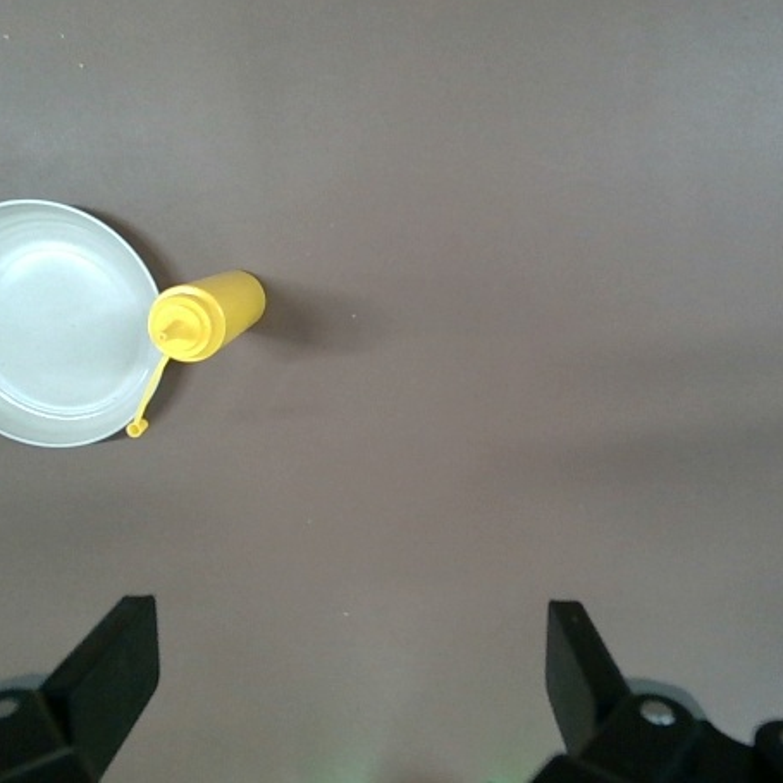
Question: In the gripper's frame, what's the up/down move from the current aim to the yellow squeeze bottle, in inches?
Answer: Up by 2.6 inches

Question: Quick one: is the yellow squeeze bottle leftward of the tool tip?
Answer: Yes

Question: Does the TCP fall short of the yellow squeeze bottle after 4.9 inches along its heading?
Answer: Yes

